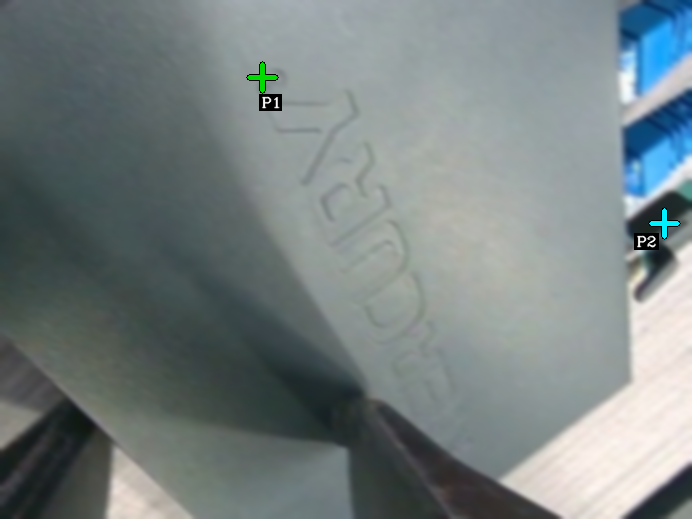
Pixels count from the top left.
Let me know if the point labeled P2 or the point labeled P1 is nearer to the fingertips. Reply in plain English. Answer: The point labeled P1 is the closer one.
